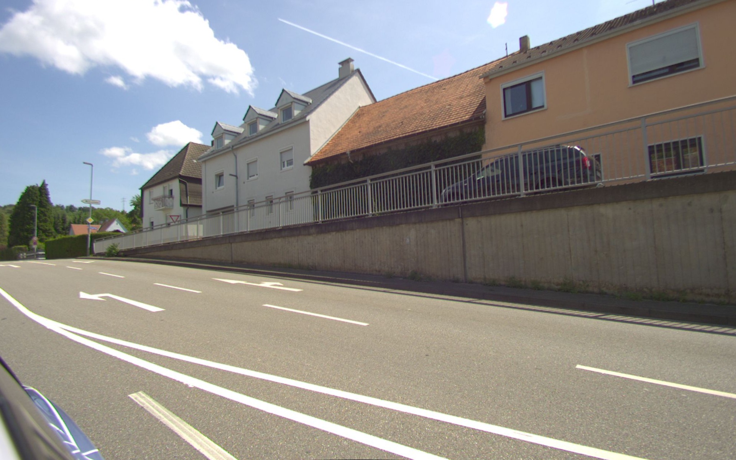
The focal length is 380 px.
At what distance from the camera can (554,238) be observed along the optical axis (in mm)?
8582

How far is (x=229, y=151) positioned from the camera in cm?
2965

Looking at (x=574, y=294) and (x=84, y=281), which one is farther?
(x=84, y=281)

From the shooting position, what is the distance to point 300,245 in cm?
1455

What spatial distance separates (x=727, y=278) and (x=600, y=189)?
99.5 inches

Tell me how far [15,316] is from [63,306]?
1.00 metres

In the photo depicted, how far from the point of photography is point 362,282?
1094 centimetres

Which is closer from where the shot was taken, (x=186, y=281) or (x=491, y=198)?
(x=491, y=198)

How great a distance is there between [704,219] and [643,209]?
0.93 meters

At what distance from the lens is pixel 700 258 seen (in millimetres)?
6951

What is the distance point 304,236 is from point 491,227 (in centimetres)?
727

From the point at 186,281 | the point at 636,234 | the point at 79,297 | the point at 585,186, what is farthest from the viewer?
the point at 186,281

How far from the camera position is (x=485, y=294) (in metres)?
8.54

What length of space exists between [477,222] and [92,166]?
1475 inches

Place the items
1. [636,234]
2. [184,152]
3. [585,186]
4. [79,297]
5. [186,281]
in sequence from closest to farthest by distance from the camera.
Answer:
[636,234] < [585,186] < [79,297] < [186,281] < [184,152]

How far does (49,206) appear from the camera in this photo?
7056 cm

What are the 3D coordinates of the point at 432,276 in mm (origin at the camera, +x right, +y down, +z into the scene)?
(1974, 1288, 10665)

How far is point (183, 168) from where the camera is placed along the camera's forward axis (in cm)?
3635

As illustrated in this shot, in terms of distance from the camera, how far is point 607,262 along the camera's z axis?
7.91 m

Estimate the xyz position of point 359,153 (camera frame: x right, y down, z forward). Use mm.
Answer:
(-135, -4061, 21326)

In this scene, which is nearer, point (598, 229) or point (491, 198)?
point (598, 229)

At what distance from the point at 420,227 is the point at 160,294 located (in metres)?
7.15

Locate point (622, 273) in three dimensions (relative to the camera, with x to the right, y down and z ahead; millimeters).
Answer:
(5272, 877, 7752)
